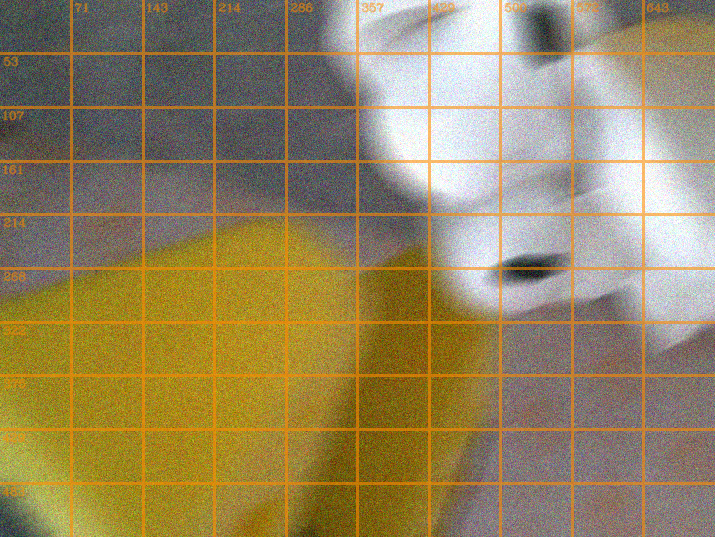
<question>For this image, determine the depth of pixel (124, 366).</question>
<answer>The depth is 8.7cm.</answer>
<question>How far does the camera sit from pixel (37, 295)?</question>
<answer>Its depth is about 9.0cm.</answer>
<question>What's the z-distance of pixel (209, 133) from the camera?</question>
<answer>I'd estimate 62.7cm.</answer>
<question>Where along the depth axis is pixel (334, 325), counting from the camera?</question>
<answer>I'd estimate 9.3cm.</answer>
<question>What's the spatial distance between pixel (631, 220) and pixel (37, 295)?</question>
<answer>Best guess: 5.6cm.</answer>
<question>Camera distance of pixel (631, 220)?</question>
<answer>It's about 6.7cm away.</answer>
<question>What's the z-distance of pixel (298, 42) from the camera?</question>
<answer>Estimated at 53.4cm.</answer>
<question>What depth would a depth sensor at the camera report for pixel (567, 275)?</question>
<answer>8.9cm from the camera.</answer>
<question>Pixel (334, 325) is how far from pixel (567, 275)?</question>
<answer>Roughly 2.4cm.</answer>
